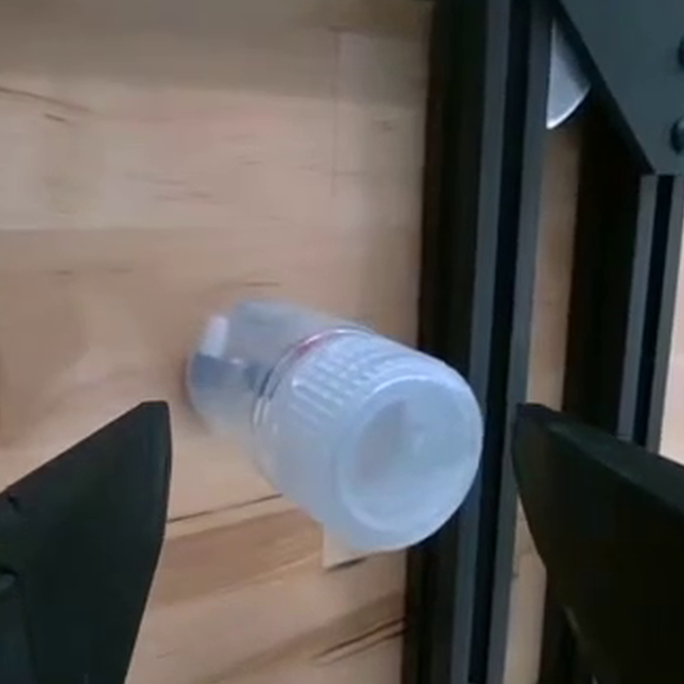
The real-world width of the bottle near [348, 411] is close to 2.9cm.
